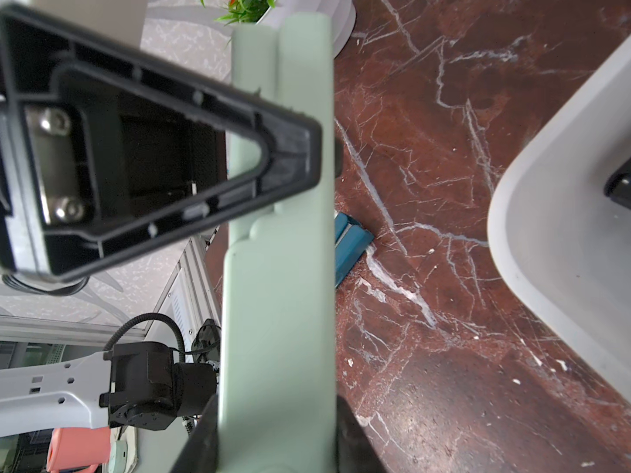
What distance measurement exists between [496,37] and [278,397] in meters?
0.319

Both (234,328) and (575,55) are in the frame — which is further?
(575,55)

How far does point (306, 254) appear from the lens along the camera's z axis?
79 mm

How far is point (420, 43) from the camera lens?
325 millimetres

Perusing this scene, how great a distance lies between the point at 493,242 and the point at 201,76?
156 mm

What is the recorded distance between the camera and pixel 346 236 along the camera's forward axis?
294 mm

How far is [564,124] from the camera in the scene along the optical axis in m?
0.158

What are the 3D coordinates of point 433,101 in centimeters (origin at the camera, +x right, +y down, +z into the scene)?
(10.8, -11.8, 29.7)

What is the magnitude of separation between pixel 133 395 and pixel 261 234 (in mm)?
330

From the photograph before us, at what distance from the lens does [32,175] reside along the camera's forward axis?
2.60 inches

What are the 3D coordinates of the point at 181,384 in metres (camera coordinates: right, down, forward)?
(-0.173, 0.178, 0.355)

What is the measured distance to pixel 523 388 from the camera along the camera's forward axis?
200 millimetres

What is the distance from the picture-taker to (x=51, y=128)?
0.066 metres

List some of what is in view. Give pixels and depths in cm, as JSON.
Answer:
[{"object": "pale green pliers", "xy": [277, 294], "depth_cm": 7.6}]

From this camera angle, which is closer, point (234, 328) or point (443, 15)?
point (234, 328)

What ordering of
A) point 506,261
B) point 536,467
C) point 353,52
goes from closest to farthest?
point 506,261, point 536,467, point 353,52

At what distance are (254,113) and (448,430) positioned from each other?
0.784ft

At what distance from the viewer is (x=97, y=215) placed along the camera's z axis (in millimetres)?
76
